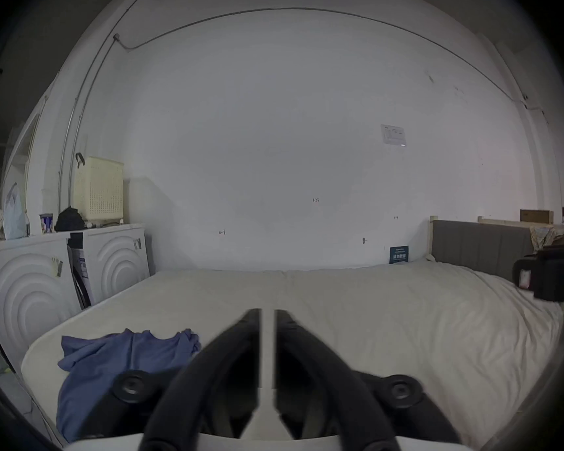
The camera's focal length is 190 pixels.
Please report the distance between the lens and the surface at (x=153, y=198). 48.3 in
Is the surface at (x=189, y=272) less than 65 in from the camera? (yes/no) Yes
Tell me the distance from the camera to the surface at (x=293, y=170). 47.3 in
how about the surface at (x=293, y=102), is it farther than 29 in from the camera
(yes/no) Yes
Where along the depth axis is the surface at (x=236, y=76), counting from the camera? 45.3 in
Depth reading at the surface at (x=157, y=132)? 46.9 in
Distance between the surface at (x=293, y=170) and the surface at (x=123, y=138) please 63.4 in
